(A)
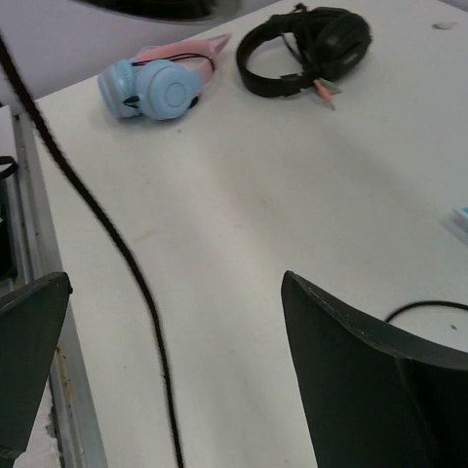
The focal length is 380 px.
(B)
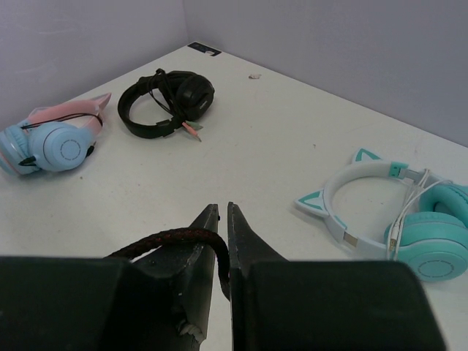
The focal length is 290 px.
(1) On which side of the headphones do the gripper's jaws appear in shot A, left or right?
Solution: right
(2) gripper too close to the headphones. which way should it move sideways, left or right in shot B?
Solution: left
